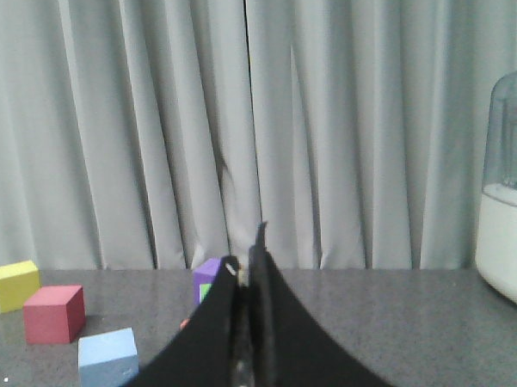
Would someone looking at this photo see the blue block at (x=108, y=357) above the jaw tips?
no

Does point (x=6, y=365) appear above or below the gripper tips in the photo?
below

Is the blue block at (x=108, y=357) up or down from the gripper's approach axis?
down

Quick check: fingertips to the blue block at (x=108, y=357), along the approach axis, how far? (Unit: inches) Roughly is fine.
10

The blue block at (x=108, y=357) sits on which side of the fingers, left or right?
left

